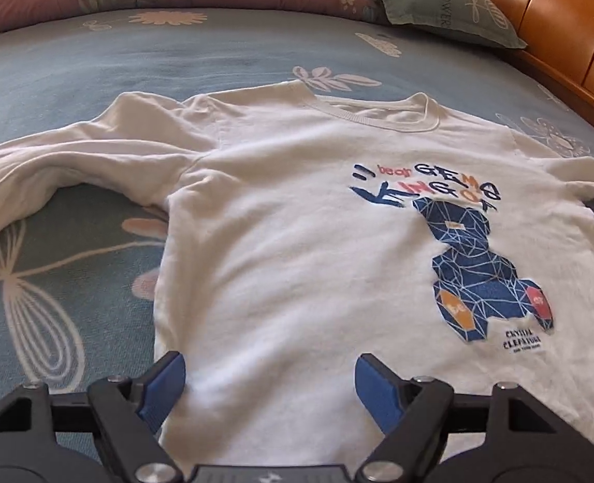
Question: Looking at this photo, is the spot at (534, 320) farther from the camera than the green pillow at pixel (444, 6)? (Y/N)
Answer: N

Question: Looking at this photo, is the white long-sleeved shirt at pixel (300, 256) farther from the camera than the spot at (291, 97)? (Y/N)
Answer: N

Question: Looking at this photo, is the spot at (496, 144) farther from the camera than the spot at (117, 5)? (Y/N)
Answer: N

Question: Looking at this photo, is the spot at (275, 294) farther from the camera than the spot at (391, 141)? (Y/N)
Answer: N

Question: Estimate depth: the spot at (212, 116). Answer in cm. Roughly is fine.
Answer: 32

